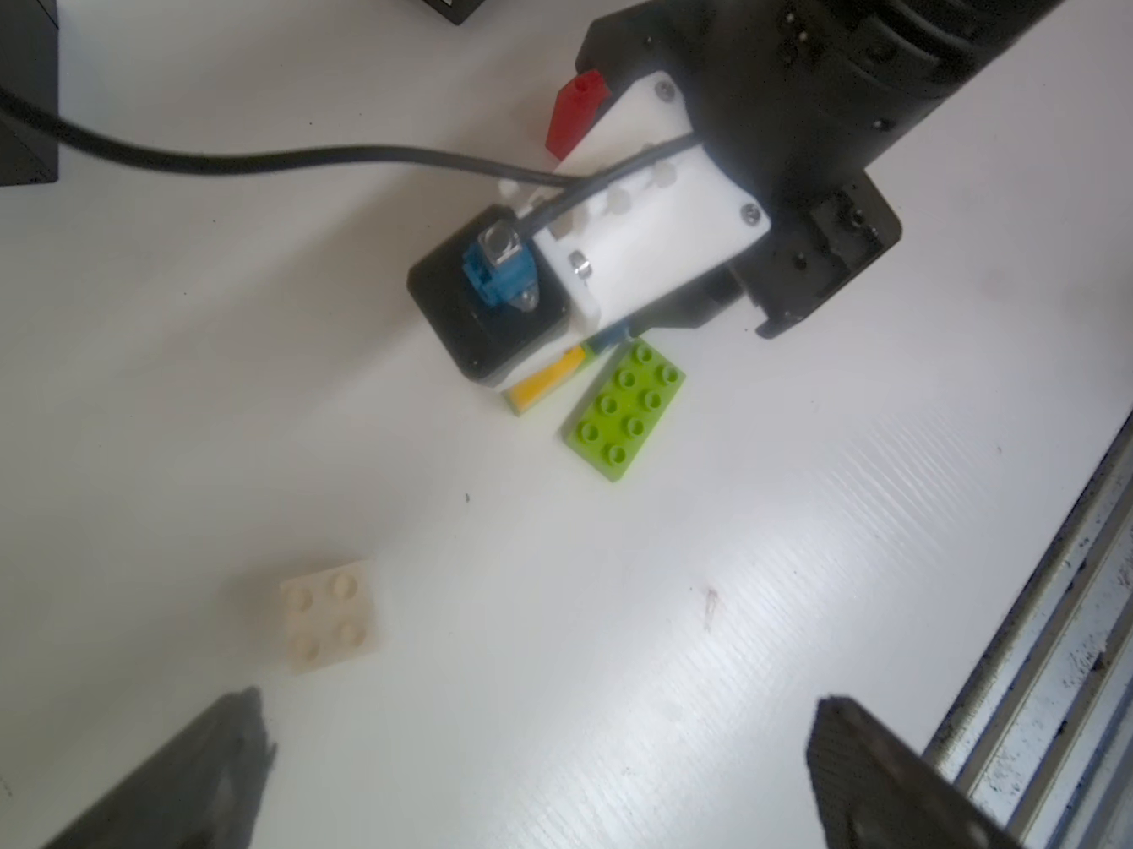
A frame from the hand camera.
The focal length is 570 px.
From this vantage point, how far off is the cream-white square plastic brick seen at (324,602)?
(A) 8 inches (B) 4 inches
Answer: (A) 8 inches
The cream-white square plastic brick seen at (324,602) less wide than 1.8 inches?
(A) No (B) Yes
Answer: (B) Yes
